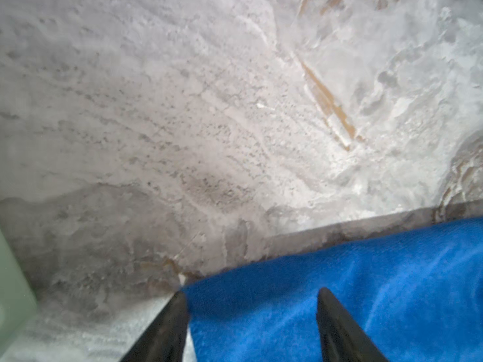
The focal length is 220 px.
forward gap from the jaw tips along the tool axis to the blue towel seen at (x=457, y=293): 3.5 cm
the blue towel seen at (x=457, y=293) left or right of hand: right
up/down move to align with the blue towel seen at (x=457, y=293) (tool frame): 4.4 cm down
